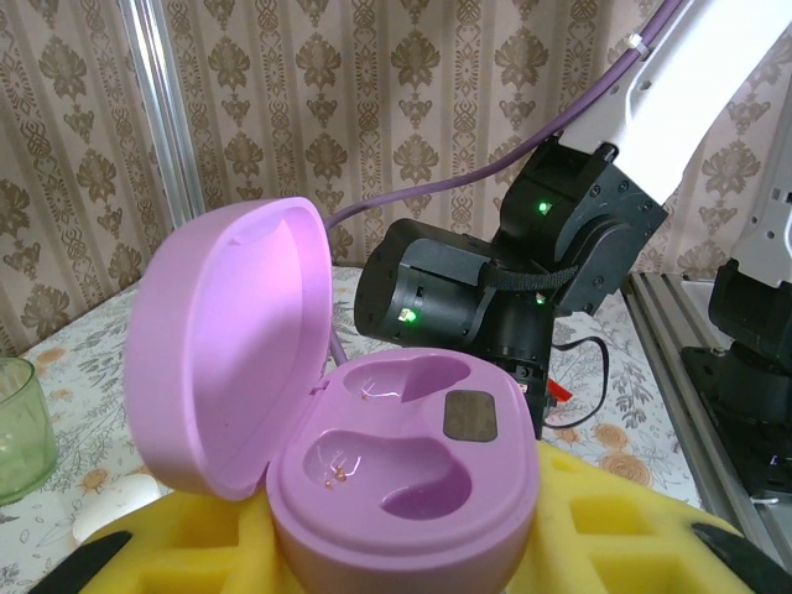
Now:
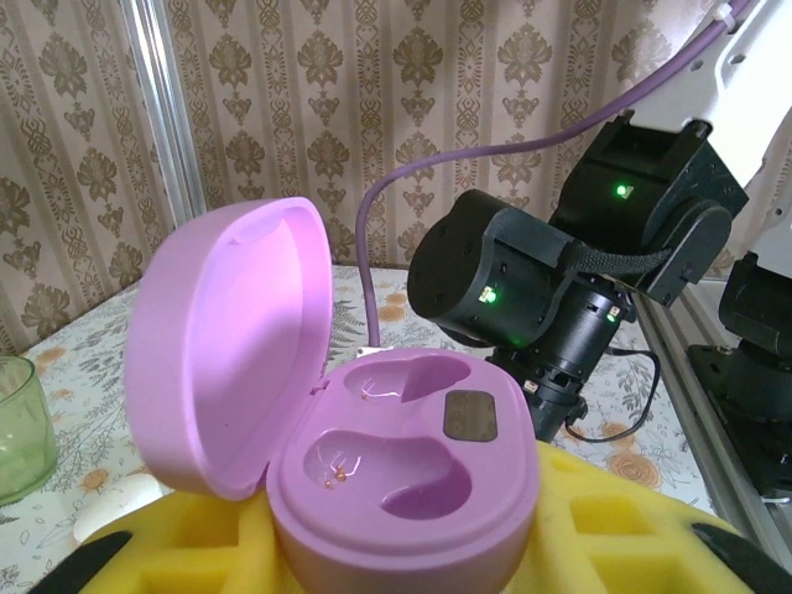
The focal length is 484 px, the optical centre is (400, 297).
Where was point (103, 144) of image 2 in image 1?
[102, 145]
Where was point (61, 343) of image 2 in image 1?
[60, 344]
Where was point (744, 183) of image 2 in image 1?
moved
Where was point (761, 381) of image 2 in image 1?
[752, 383]
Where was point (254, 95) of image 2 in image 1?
[252, 97]
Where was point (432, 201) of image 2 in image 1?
[429, 202]
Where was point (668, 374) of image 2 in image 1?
[662, 376]
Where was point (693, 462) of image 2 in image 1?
[684, 463]
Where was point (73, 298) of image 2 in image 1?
[73, 299]
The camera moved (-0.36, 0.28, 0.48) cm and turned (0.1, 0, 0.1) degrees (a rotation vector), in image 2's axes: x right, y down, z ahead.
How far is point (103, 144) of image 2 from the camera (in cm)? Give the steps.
Match in image 1: (102, 145)
Lens distortion: small
Without the rotation = (102, 145) rotated by (-0.1, 0, -0.1) degrees = (102, 146)
Shift in y = 146 - 144 = 2 px, too small to triangulate
Estimated depth ≈ 66.3 cm
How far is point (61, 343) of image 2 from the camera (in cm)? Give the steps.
Match in image 1: (60, 344)
Lens distortion: small
Without the rotation = (60, 344) rotated by (-0.1, 0, -0.1) degrees = (60, 345)
Shift in y = 345 - 343 = 2 px, too small to triangulate
Estimated depth ≈ 57.3 cm
